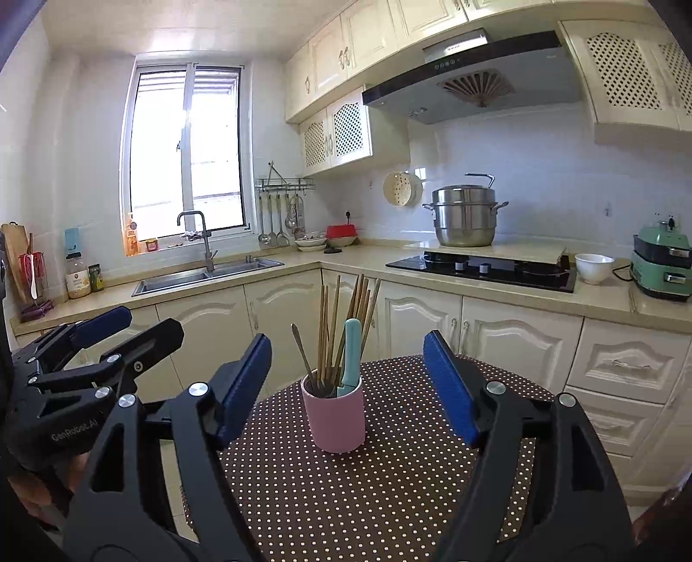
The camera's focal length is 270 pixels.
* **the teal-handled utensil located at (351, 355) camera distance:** 33 cm.
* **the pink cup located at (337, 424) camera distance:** 30 cm.
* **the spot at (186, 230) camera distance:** 147 cm.
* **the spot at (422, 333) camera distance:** 94 cm.
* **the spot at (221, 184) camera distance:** 163 cm.
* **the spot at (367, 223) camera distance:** 189 cm.
